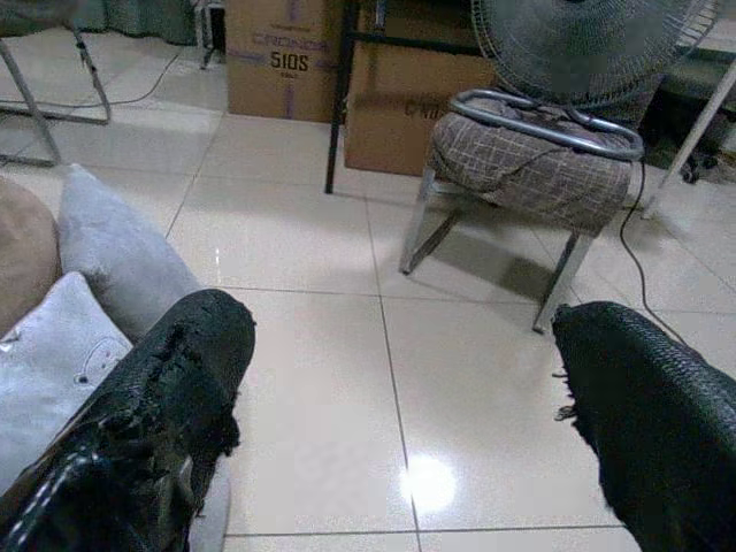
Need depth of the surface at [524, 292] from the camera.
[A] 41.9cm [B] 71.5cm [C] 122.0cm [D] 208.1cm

[C]

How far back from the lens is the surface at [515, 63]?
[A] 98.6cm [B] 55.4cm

[A]

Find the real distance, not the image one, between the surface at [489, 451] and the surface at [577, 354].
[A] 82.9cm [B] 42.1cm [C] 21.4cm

[A]

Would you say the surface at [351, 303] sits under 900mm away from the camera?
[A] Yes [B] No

[B]

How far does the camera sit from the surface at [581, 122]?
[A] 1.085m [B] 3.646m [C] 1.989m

[A]

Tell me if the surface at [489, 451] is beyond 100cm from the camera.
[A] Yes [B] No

[B]

